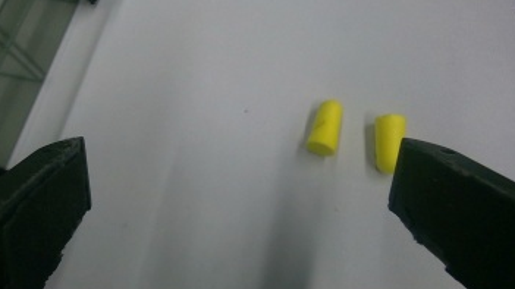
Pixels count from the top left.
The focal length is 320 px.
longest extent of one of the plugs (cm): 2.6
